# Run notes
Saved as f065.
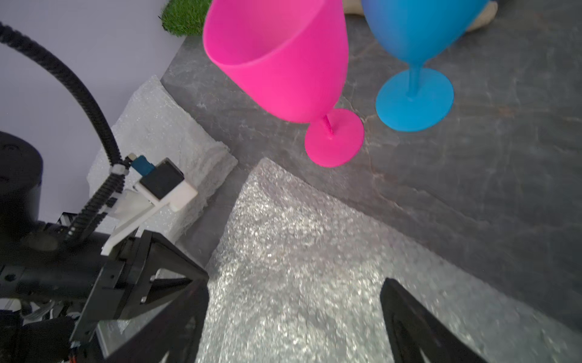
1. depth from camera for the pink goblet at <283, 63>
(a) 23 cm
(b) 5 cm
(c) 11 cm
c
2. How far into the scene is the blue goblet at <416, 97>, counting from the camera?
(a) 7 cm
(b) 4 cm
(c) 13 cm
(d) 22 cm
d
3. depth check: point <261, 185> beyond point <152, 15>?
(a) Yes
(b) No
b
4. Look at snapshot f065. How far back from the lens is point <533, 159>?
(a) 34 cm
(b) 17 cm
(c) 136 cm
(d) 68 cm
b
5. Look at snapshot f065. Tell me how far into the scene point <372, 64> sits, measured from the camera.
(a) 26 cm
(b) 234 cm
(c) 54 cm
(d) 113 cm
a
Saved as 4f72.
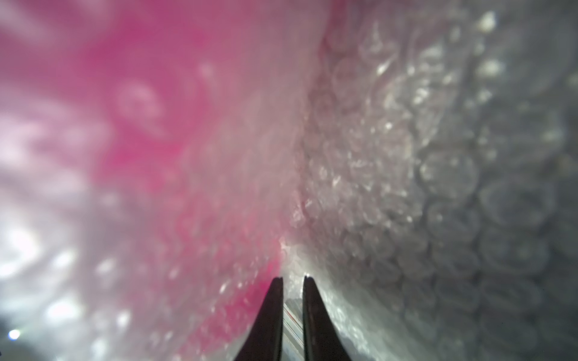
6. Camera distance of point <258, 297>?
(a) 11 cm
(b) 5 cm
a
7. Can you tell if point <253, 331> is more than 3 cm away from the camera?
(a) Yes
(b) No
a
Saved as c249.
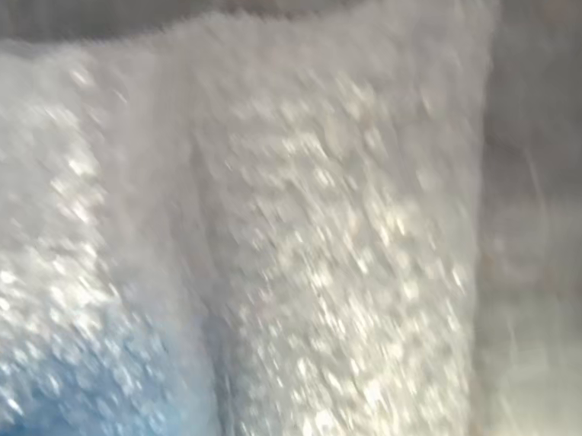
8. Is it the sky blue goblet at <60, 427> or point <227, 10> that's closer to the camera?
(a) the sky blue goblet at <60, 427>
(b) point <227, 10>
a
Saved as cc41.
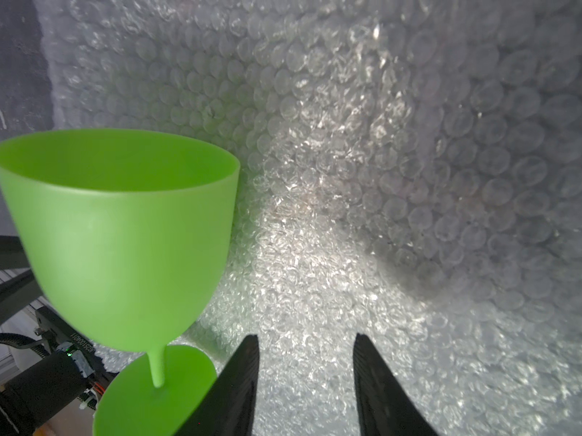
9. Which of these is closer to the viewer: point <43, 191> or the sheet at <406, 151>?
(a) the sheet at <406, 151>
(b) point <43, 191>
b
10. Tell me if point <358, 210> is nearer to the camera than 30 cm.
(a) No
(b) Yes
b
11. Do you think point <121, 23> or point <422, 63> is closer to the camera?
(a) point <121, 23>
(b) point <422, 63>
b
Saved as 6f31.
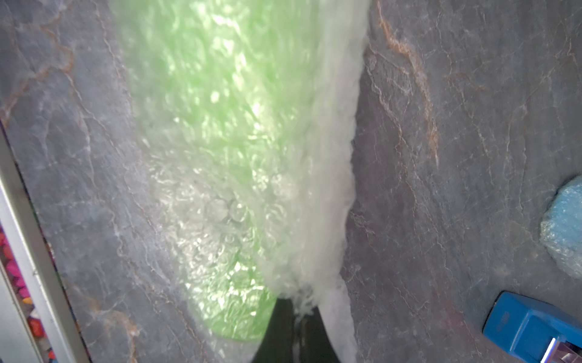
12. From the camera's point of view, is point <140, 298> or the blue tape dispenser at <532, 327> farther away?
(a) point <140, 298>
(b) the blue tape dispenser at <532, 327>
b
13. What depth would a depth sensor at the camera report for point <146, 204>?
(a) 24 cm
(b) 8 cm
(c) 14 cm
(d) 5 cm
c
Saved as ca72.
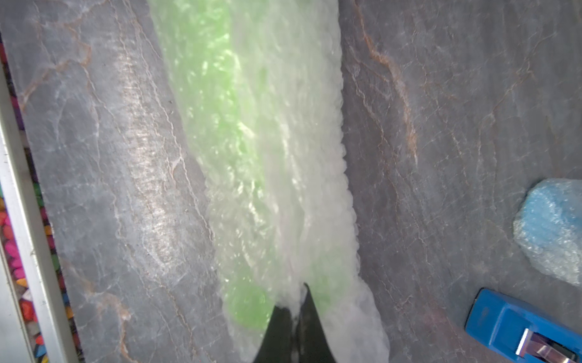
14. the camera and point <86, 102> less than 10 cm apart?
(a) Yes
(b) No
b
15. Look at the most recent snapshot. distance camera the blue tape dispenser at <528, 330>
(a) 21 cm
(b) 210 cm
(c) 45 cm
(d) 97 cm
a
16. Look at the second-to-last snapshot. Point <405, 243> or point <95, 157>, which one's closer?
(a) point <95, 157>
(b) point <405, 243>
a
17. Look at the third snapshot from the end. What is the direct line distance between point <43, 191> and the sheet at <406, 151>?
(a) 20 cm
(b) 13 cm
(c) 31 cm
b
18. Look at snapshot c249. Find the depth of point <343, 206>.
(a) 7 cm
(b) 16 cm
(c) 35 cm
b
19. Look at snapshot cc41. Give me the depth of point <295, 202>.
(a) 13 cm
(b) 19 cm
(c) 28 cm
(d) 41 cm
a
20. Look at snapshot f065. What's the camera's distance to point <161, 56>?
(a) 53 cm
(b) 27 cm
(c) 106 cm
a
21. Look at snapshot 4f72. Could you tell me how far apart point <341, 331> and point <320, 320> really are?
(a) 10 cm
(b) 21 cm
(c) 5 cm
c
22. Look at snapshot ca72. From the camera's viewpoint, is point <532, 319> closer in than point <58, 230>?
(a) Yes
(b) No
b
